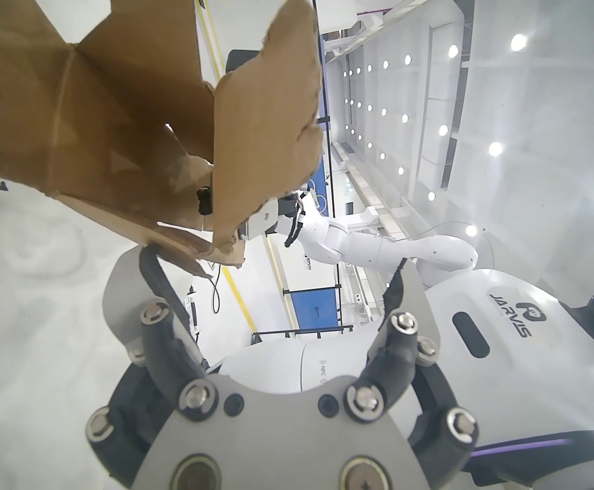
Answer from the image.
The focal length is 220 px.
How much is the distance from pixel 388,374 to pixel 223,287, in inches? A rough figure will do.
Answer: 78 inches.
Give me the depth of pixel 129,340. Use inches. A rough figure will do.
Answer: 3 inches.
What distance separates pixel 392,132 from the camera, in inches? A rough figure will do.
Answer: 227 inches.
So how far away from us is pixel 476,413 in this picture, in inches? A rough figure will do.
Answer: 9 inches.
